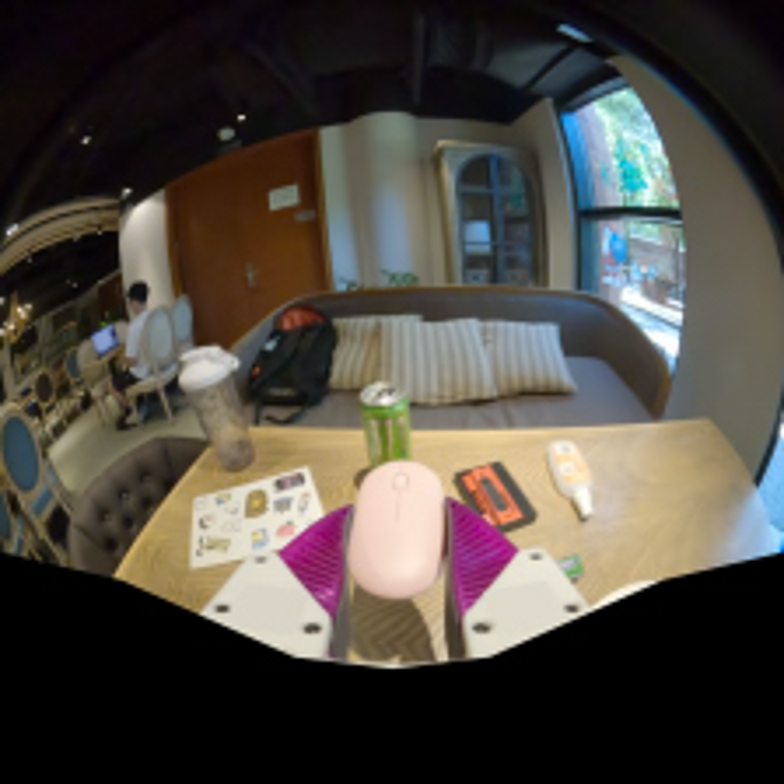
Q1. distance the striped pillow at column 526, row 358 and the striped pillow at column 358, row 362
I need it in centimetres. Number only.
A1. 67.2

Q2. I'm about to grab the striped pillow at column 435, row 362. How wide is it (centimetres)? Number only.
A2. 39.6

